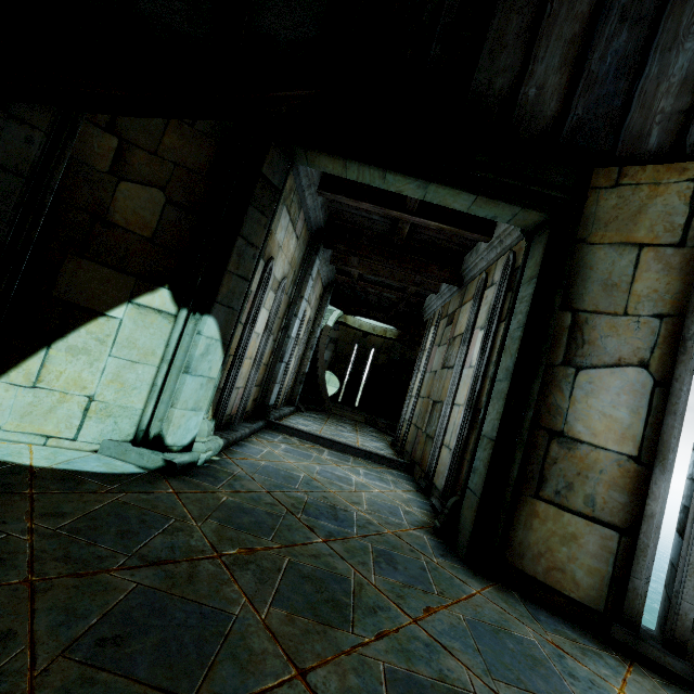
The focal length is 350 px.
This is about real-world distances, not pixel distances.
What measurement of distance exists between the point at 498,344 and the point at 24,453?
4888 millimetres

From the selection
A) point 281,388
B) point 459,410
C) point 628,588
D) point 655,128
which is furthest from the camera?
point 281,388

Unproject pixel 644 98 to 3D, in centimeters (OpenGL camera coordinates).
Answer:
(236, 197, -275)

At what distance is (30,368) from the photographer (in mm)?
2990

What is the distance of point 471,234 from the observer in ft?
18.0

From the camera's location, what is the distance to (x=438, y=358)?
739 centimetres

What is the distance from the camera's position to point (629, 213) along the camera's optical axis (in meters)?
3.32

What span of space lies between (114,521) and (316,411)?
9.85 metres

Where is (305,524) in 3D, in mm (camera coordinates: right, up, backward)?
(-375, -1591, -3113)

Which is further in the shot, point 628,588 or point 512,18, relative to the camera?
point 628,588

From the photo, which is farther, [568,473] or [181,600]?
[568,473]

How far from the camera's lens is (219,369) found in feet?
12.2

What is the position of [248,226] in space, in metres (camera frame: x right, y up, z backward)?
(-1.03, 1.27, -3.66)

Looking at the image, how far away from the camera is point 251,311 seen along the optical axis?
4652 millimetres

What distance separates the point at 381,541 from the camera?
3238 mm

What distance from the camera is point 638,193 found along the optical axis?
10.9 ft

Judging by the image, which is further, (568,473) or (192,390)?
(192,390)

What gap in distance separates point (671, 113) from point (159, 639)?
4.86m

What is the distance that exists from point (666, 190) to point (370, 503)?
4.40 metres

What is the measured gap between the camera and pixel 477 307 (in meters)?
5.57

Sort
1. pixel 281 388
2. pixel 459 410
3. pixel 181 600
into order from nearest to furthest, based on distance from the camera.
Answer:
1. pixel 181 600
2. pixel 459 410
3. pixel 281 388

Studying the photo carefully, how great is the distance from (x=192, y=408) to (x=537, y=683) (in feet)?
11.0

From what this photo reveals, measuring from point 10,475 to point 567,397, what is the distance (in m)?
4.51
